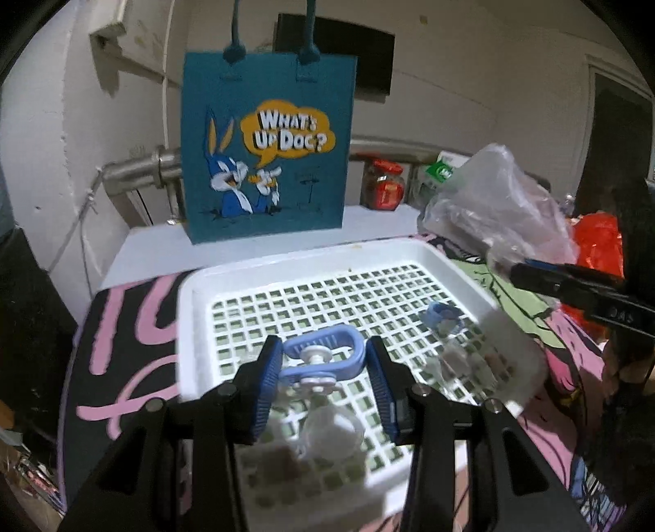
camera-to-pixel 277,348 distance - 10.9 centimetres.
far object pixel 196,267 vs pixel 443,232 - Pixel 443,232.
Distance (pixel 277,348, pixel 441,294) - 24.3 centimetres.
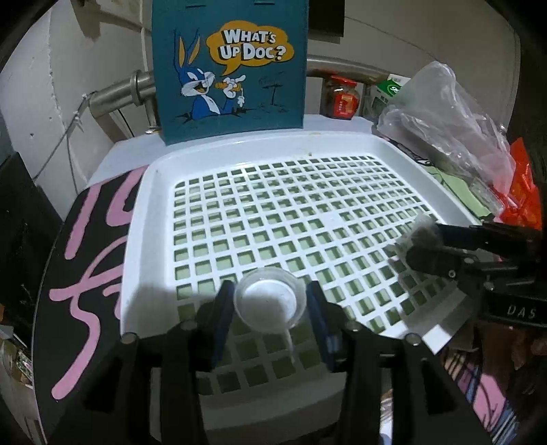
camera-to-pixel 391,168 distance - 24.7 centimetres.
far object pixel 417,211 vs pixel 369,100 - Pixel 369,100.
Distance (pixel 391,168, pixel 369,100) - 32.6 centimetres.
